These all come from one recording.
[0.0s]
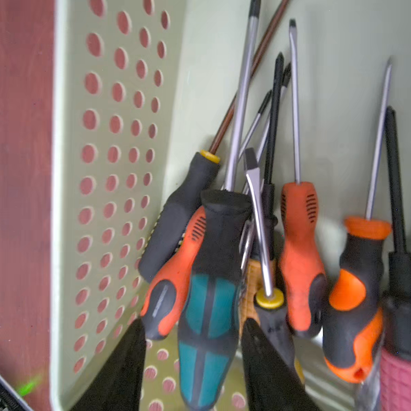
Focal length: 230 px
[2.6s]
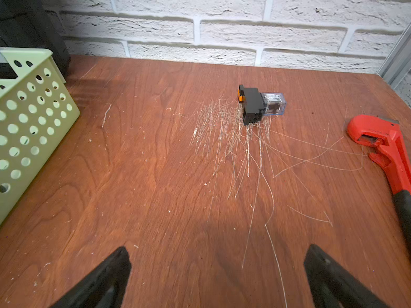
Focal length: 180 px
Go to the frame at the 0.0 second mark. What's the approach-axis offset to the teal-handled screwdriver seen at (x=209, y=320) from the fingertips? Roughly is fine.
1 cm

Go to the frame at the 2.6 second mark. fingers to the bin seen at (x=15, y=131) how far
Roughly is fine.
24 cm

